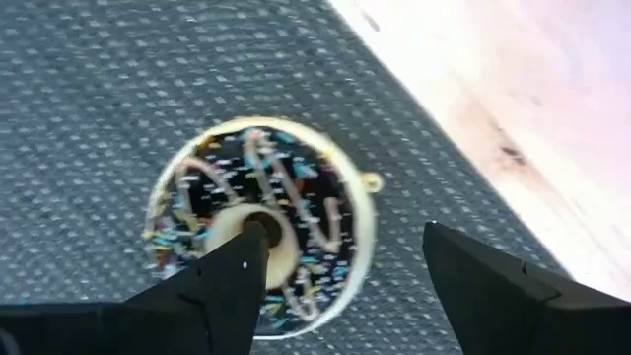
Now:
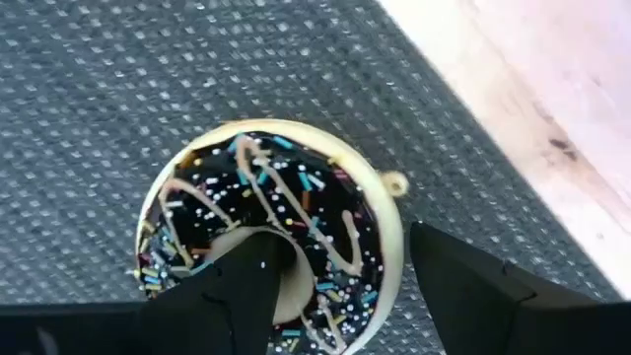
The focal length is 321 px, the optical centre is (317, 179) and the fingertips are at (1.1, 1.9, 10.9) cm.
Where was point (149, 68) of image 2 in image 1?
[148, 70]
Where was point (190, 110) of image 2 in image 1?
[184, 105]
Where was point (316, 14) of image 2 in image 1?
[286, 23]
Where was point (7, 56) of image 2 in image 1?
[26, 63]
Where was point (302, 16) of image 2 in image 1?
[276, 26]
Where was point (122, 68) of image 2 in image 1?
[125, 71]
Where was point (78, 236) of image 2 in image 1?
[83, 219]
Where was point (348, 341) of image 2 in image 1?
[322, 308]
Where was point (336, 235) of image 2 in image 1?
[322, 216]
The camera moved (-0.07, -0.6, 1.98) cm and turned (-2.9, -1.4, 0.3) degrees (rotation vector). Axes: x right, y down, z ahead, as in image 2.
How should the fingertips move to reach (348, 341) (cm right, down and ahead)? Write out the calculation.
Match in image 1: (322, 308)
Lens distortion: small
Without the rotation = (322, 308) rotated by (2.9, 1.4, -0.3) degrees = (330, 290)
Disparity in y = 290 - 341 = -51 px
Pixels from centre = 290 - 179 = 111 px
Depth = (focal length * move down - pixels from centre * move ahead) / disparity = (321 * (-0.6) - 111 * 1.98) / (-51) = (-192.6 - 219.78) / (-51) = -412.38 / (-51) = 8.1 cm
Right of the camera = (x - centre x) * depth / focal length = (348 - 317) * 8.1 / 321 = 0.8 cm
Down from the camera = (y - centre y) * depth / focal length = (341 - 179) * 8.1 / 321 = 4.1 cm
From the fingertips = (right, down, depth) - fingertips = (0.8, 4.1, 8.1) - (1.1, 1.9, 10.9) = (-0.3, 2.2, -2.8) cm
Is that point where the fingertips would close? maybe
